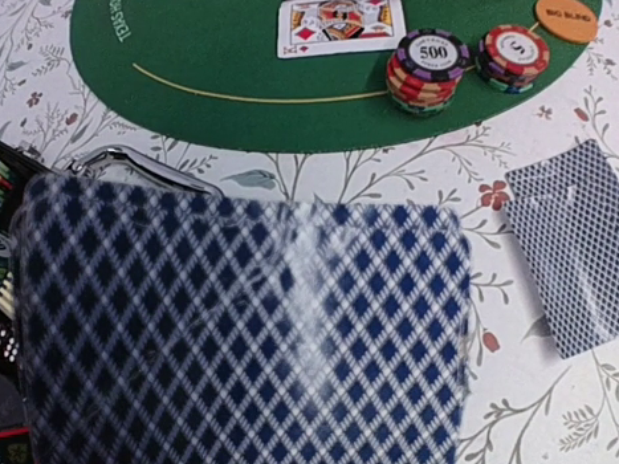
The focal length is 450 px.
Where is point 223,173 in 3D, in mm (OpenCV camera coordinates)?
(-49, -34, 256)

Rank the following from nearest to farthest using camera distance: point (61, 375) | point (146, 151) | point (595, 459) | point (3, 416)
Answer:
point (61, 375) < point (595, 459) < point (3, 416) < point (146, 151)

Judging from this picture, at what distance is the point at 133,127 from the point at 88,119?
45 mm

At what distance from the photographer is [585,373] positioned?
0.186 metres

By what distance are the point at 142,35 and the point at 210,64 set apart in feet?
0.260

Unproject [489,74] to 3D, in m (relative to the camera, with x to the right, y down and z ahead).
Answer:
(0.108, -0.094, 0.245)

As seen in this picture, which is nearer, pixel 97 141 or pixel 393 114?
pixel 393 114

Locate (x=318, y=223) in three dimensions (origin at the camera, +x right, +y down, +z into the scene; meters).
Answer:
(0.001, -0.001, 0.056)

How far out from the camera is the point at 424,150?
24.3cm

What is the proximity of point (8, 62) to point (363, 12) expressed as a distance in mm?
331

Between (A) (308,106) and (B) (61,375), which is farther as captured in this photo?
(A) (308,106)

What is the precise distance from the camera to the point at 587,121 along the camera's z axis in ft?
0.771

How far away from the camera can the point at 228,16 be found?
30.6cm

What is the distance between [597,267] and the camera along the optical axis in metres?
0.201

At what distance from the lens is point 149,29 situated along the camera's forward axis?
1.041 feet

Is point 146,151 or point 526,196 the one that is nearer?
point 526,196

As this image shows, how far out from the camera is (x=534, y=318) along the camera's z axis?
0.201 meters

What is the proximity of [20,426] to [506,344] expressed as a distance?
10.16 inches

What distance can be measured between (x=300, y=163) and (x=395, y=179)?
0.054 meters

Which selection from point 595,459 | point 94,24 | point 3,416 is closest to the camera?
point 595,459

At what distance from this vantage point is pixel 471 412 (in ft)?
0.621

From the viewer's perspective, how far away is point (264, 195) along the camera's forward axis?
0.247 metres

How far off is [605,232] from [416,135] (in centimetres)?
11.7
